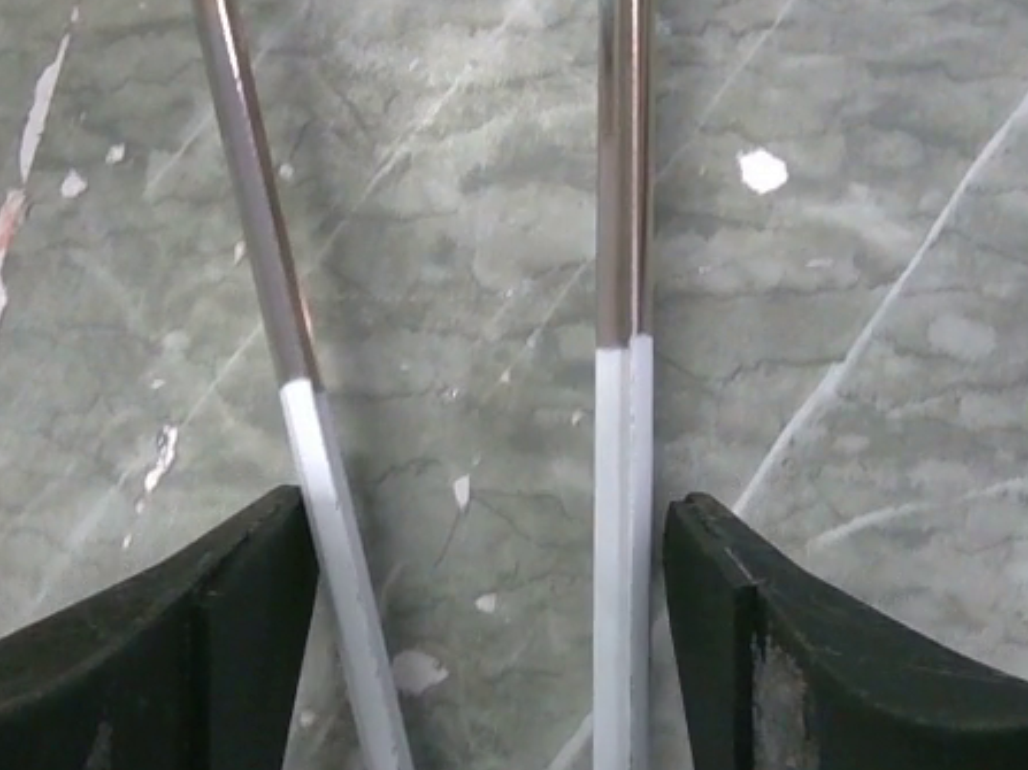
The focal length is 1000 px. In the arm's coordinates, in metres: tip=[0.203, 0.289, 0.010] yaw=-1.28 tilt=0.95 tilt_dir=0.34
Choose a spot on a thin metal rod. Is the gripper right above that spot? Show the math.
Thin metal rod: pixel (221, 37)
Where the gripper would land: (494, 518)
Offset right in the image ≈ -0.044 m
Offset up in the image ≈ 0.077 m
Image right, in the arm's axes = (cos(yaw), sin(yaw)) = (cos(-1.28), sin(-1.28)) = (0.287, -0.958)
Image up, in the arm's axes = (-sin(yaw), cos(yaw)) = (0.958, 0.287)
Move = offset right · image right + offset up · image up = -0.044 · (0.287, -0.958) + 0.077 · (0.958, 0.287) = (0.061, 0.064) m
Target = tip + move = (0.203, 0.289) + (0.061, 0.064) = (0.264, 0.353) m
Length of the move = √(0.061² + 0.064²) = 0.088 m
Lined up (within 0.02 m)? 0.088 ≥ 0.02, so no
